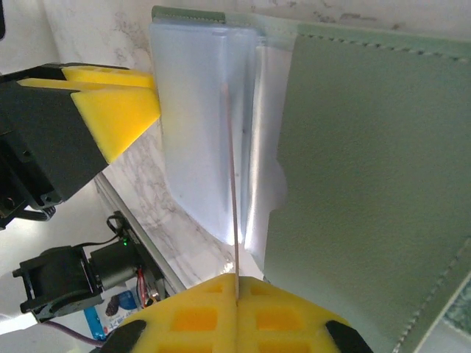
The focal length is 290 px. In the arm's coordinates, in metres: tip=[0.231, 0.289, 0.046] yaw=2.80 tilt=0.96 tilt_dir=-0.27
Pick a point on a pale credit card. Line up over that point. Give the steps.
Pale credit card: pixel (234, 213)
Going straight down, the gripper lands at: (300, 255)
Error right in the picture ≈ -0.028 m
Error up in the picture ≈ 0.007 m
Picture right, in the arm's axes = (cos(yaw), sin(yaw)) = (cos(2.80), sin(2.80)) = (-0.942, 0.335)
Picture up, in the arm's axes = (-sin(yaw), cos(yaw)) = (-0.335, -0.942)
Move = error right × picture right + error up × picture up = -0.028 × (-0.942, 0.335) + 0.007 × (-0.335, -0.942) = (0.024, -0.016) m
New position = tip + move = (0.231, 0.289) + (0.024, -0.016) = (0.255, 0.273) m
Length of the move = √(0.024² + (-0.016)²) = 0.029 m
Already lined up (within 0.02 m)? 0.029 ≥ 0.02, so no
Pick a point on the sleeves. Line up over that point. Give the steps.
Sleeves: pixel (199, 125)
Going straight down, the gripper lands at: (300, 255)
Error right in the picture ≈ -0.055 m
Error up in the picture ≈ 0.037 m
Picture right, in the arm's axes = (cos(yaw), sin(yaw)) = (cos(2.80), sin(2.80)) = (-0.942, 0.335)
Picture up, in the arm's axes = (-sin(yaw), cos(yaw)) = (-0.335, -0.942)
Move = error right × picture right + error up × picture up = -0.055 × (-0.942, 0.335) + 0.037 × (-0.335, -0.942) = (0.039, -0.053) m
New position = tip + move = (0.231, 0.289) + (0.039, -0.053) = (0.270, 0.236) m
Length of the move = √(0.039² + (-0.053)²) = 0.066 m
Already lined up (within 0.02 m)? 0.066 ≥ 0.02, so no
